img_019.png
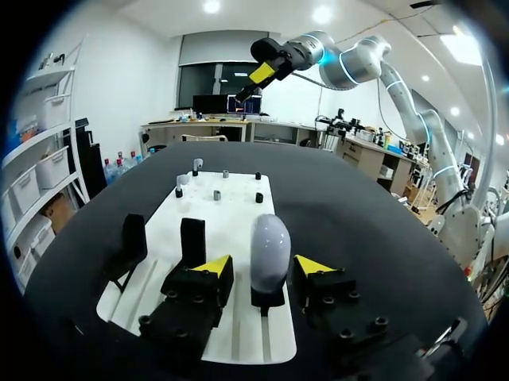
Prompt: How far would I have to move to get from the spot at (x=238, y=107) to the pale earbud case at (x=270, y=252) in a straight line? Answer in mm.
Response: Roughly 2780 millimeters in a straight line.

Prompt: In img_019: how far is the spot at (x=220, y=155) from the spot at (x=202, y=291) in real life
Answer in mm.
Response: About 432 millimeters, straight-line.

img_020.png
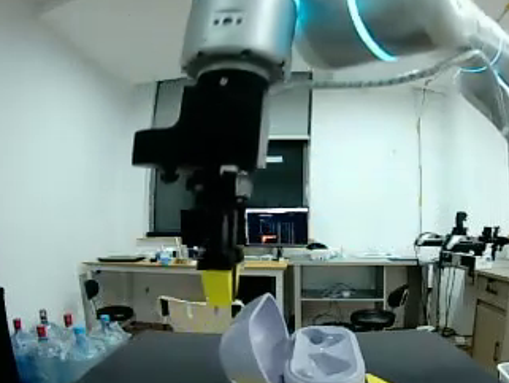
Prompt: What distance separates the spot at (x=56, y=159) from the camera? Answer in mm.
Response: Its depth is about 2265 millimeters.

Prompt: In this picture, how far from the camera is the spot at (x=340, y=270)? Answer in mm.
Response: That's 2754 millimeters.

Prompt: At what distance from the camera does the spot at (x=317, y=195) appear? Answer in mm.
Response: It's 3006 millimeters away.

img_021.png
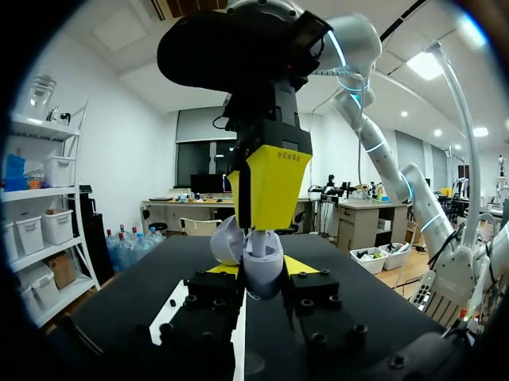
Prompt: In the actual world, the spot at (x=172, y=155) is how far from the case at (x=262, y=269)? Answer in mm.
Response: I'd say 3472 millimeters.

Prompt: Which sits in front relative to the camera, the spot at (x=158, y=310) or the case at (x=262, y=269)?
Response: That's the case at (x=262, y=269).

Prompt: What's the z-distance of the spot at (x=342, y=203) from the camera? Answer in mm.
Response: I'd say 1929 millimeters.

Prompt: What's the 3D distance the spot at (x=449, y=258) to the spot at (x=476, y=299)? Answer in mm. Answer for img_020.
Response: It comes to 410 millimeters.

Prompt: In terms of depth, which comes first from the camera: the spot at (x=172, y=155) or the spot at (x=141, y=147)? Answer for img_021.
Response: The spot at (x=141, y=147).

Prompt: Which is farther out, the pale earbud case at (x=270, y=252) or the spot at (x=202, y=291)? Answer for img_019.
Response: The pale earbud case at (x=270, y=252) is the more distant one.

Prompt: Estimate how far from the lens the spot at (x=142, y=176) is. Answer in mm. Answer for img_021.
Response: Looks like 2240 millimeters.

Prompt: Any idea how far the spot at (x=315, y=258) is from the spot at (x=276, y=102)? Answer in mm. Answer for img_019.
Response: Looks like 2924 millimeters.

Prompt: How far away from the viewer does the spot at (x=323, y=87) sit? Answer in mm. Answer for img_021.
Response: I'd estimate 2107 millimeters.

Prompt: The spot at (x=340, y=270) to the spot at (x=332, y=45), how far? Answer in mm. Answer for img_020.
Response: Roughly 2669 millimeters.

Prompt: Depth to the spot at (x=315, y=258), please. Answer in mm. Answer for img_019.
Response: Around 161 millimeters.

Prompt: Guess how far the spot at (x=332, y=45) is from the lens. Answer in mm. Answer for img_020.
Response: Close to 304 millimeters.

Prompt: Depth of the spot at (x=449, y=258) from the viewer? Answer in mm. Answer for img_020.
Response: Looks like 2015 millimeters.

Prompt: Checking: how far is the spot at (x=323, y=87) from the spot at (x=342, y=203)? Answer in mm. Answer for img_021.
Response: ~1791 millimeters

